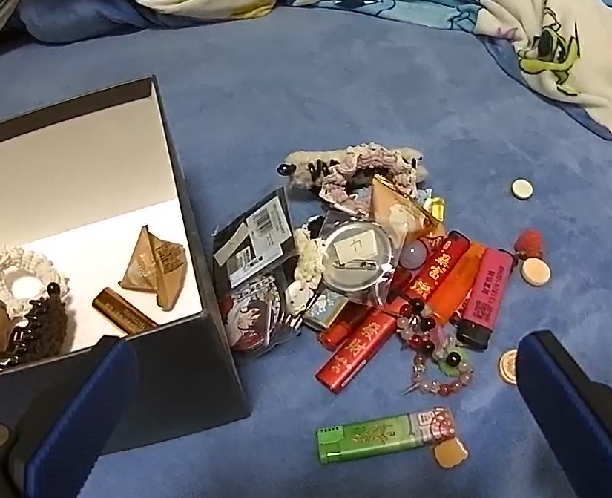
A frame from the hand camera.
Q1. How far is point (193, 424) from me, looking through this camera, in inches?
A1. about 9.8 inches

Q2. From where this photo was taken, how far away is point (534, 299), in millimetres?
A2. about 311 millimetres

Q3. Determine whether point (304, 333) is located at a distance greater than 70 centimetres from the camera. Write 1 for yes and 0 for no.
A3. 0

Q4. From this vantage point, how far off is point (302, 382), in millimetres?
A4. about 283 millimetres

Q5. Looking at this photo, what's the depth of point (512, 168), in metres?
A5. about 0.401 metres

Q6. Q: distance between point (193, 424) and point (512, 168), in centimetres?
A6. about 35.4 centimetres

